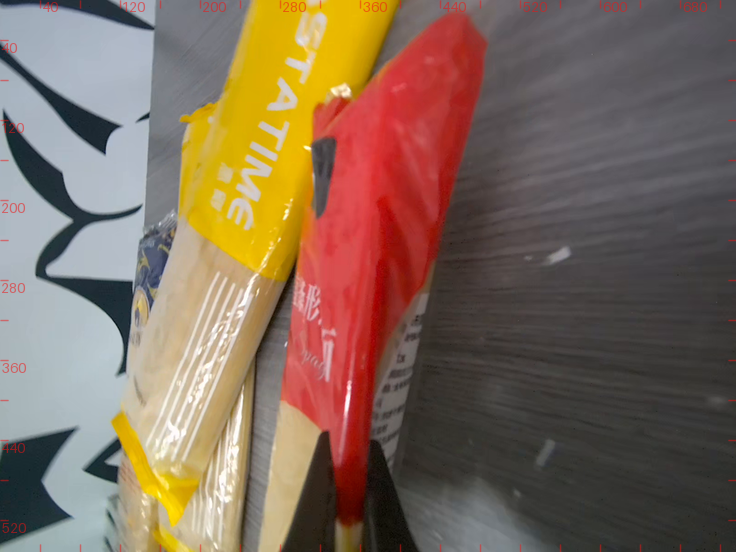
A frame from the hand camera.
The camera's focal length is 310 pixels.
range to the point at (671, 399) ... 7.8 cm
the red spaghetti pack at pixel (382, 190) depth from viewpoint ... 7.0 cm
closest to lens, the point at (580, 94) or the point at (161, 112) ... the point at (580, 94)
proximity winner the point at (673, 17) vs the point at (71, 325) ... the point at (673, 17)
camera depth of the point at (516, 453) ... 9.8 cm
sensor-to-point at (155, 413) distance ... 17.2 cm
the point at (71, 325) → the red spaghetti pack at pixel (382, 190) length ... 45.9 cm
